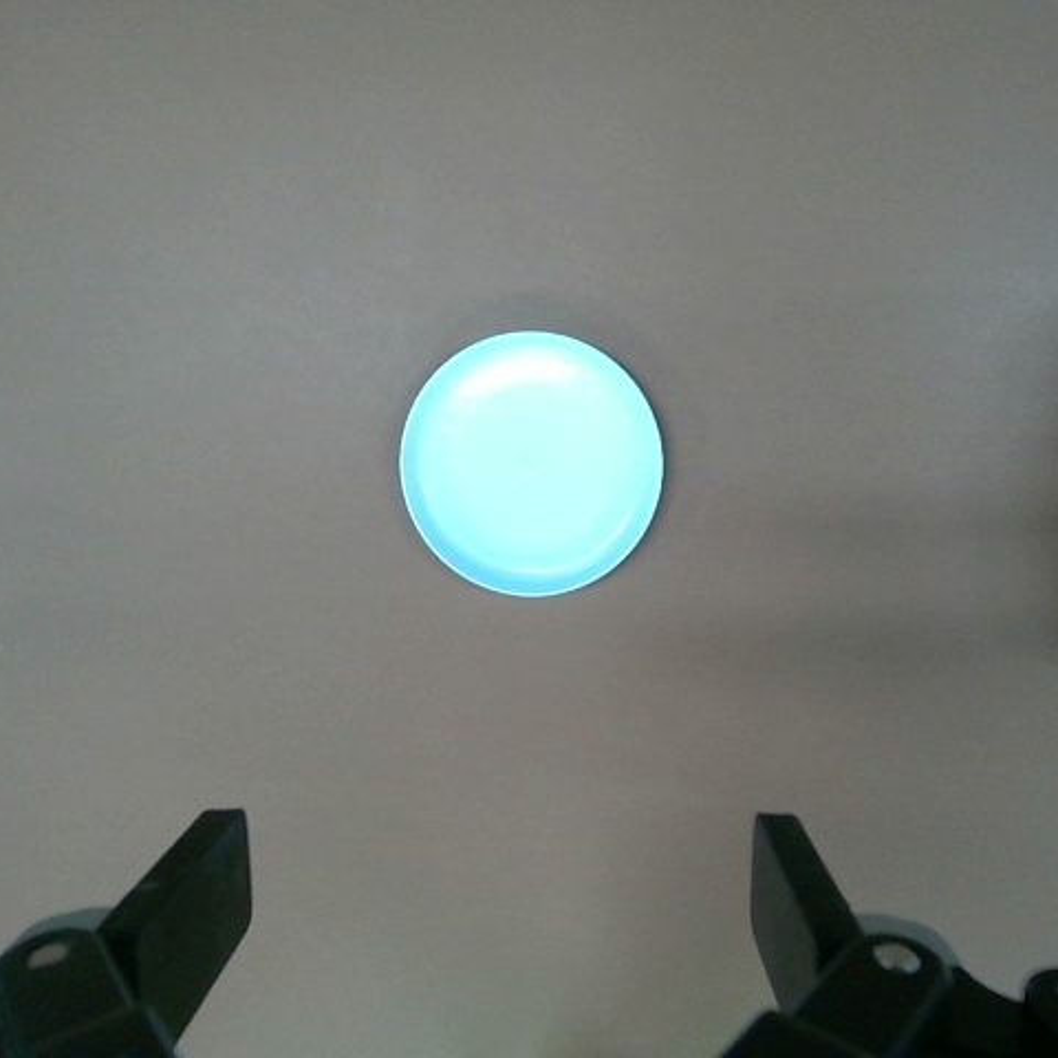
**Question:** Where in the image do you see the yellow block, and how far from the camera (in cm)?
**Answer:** Not in frame

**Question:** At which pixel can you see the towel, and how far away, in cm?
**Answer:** Towel not found

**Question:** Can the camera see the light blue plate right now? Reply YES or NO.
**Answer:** YES

